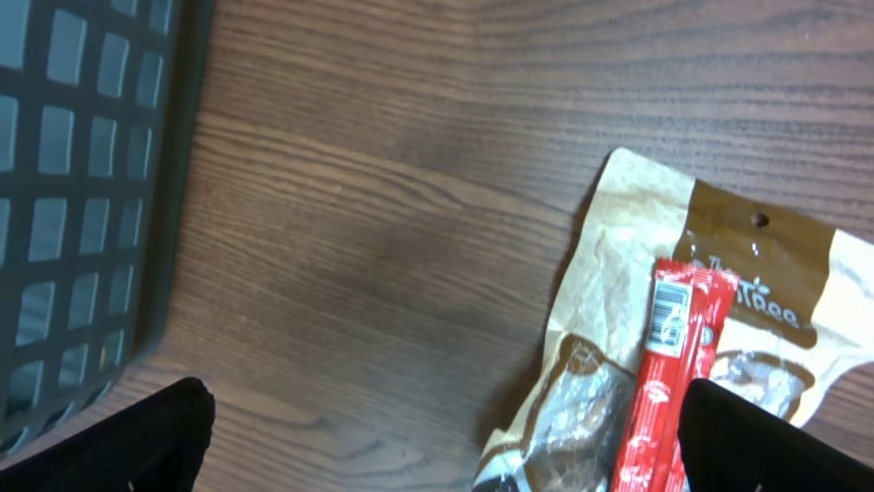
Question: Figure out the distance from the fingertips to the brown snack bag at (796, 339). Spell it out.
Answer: Two hundred one millimetres

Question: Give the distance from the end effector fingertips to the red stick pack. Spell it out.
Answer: One hundred fifty-seven millimetres

